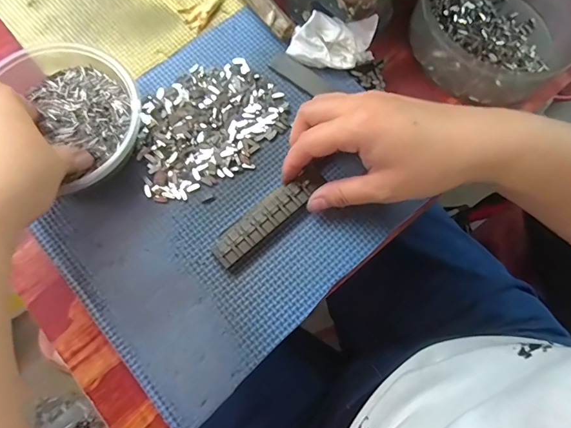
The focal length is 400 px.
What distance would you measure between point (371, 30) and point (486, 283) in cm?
27.7

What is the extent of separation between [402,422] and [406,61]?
0.30 m

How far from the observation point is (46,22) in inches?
13.67

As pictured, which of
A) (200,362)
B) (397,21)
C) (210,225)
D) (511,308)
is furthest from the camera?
(511,308)

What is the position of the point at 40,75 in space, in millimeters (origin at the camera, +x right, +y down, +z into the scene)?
(-205, -116, 333)

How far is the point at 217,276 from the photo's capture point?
0.952ft

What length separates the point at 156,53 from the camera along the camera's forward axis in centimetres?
34.5

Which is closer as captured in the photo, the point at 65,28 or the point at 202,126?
the point at 202,126

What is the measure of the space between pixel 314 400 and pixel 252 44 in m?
0.38

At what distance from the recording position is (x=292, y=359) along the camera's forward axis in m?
0.47

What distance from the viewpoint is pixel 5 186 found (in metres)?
0.18

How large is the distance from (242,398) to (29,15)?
429 mm

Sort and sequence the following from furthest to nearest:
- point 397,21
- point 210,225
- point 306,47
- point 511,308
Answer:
point 511,308, point 397,21, point 306,47, point 210,225

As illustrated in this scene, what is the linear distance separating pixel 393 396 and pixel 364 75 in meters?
0.26

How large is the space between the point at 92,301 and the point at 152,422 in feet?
0.30

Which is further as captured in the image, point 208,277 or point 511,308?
point 511,308

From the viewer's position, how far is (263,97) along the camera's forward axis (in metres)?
0.33

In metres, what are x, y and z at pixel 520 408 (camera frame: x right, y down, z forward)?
(0.127, 0.105, 0.220)

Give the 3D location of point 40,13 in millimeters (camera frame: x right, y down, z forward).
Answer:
(-215, -175, 350)

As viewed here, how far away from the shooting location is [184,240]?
29.7 centimetres

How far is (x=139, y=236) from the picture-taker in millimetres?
298

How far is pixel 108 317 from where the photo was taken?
0.28 meters

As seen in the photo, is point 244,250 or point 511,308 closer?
point 244,250
